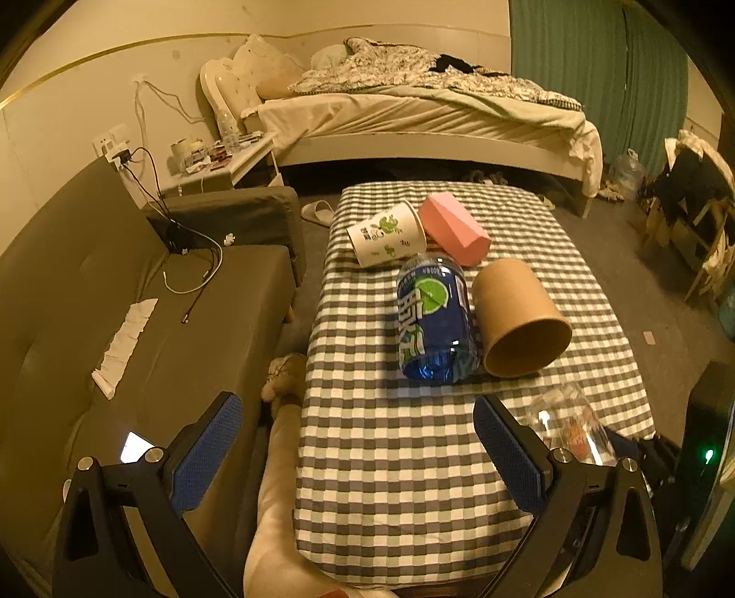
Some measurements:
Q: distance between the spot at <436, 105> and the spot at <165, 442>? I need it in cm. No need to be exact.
Approx. 152 cm.

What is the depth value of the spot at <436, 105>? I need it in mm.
Approx. 990 mm.

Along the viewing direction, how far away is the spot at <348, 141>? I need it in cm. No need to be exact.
Approx. 117 cm.

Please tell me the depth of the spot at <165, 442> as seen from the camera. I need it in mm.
Approx. 412 mm.

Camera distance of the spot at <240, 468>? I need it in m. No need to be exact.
Approx. 0.47 m.

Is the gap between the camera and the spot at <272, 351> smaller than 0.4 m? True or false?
False.

